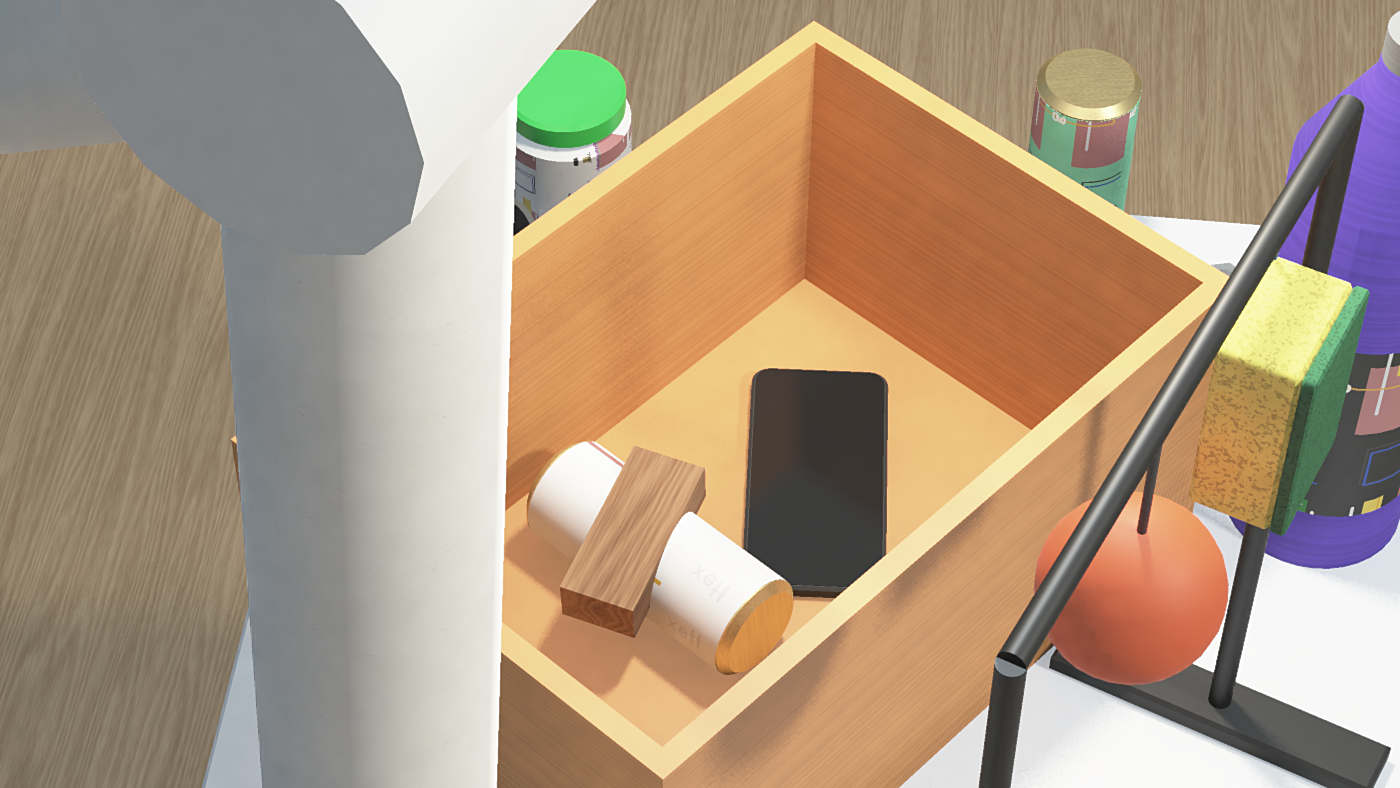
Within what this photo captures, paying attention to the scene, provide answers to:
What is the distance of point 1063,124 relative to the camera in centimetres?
156.7

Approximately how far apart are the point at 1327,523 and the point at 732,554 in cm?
29.1

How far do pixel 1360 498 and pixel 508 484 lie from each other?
0.41 meters

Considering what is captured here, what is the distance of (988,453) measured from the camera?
1.58m

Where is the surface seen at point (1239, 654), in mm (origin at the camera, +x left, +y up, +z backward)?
(-247, -119, -1433)

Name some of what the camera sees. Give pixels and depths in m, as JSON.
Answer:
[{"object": "sponge", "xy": [1277, 395], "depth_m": 1.129}, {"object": "block", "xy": [630, 541], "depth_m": 1.471}]

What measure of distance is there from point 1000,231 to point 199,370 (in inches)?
47.44

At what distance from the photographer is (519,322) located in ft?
4.81

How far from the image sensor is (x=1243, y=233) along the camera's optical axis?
1690 mm

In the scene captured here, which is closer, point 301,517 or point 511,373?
point 301,517

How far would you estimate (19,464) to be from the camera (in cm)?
251.2

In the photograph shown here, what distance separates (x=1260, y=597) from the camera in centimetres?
152.3

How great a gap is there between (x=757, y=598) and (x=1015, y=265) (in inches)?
8.45

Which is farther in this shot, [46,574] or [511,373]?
[46,574]

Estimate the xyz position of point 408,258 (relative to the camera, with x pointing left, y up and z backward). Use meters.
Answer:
(0.072, 0.034, -0.777)

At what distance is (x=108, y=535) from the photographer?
2463 millimetres

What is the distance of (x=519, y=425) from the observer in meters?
1.52

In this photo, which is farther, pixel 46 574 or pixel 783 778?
pixel 46 574
